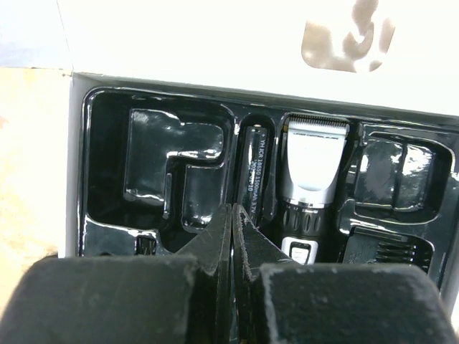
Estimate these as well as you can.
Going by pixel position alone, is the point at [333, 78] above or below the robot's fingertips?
above
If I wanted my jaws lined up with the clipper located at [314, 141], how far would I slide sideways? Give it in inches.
right 2.2
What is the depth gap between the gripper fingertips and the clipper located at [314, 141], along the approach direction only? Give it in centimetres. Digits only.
5.9
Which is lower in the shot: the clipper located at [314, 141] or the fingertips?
the fingertips
